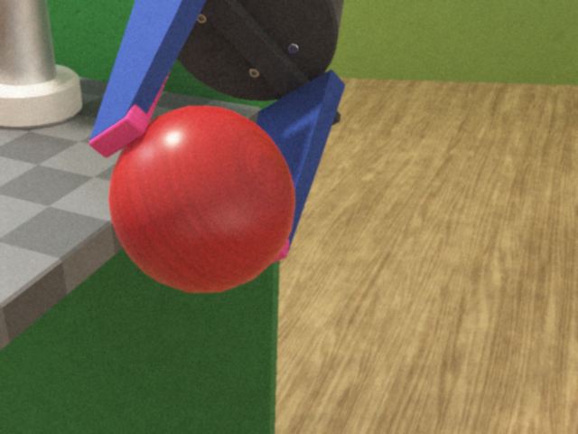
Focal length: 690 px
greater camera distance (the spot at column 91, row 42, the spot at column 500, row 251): the spot at column 500, row 251
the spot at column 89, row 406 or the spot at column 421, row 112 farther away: the spot at column 421, row 112
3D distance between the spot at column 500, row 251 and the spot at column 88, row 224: 170.6 cm
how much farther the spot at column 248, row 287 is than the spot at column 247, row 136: 62.5 cm
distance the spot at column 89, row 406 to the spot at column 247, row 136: 95.5 cm
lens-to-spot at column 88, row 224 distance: 48.1 cm
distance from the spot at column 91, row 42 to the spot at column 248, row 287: 33.5 cm
